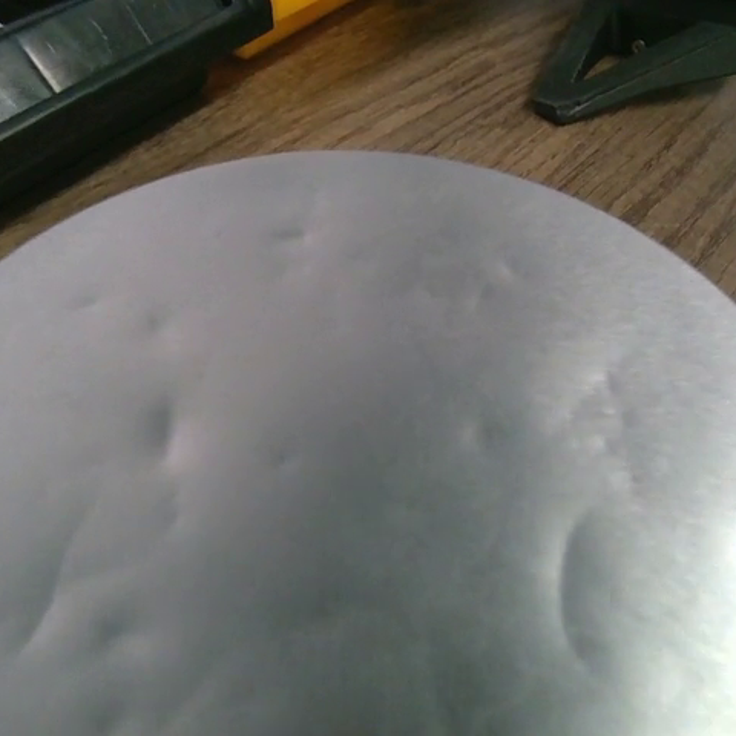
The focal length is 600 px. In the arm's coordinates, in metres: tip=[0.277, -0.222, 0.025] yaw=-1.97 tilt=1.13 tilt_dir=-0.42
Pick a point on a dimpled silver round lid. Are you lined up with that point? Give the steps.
Dimpled silver round lid: pixel (368, 462)
Going straight down, the gripper lands at: (362, 592)
Error right in the picture ≈ -0.002 m
Error up in the picture ≈ -0.010 m (measured parallel to the ground, though from here the point appears above the landing spot)
Picture right, in the arm's axes = (cos(yaw), sin(yaw)) = (cos(-1.97), sin(-1.97)) = (-0.389, -0.921)
Picture up, in the arm's axes = (-sin(yaw), cos(yaw)) = (0.921, -0.389)
Move = error right × picture right + error up × picture up = -0.002 × (-0.389, -0.921) + (-0.010) × (0.921, -0.389) = (-0.008, 0.006) m
New position = tip + move = (0.277, -0.222) + (-0.008, 0.006) = (0.269, -0.216) m
Distance to move = √((-0.008)² + 0.006²) = 0.010 m
Lined up (within 0.02 m)? 0.010 < 0.02, so yes
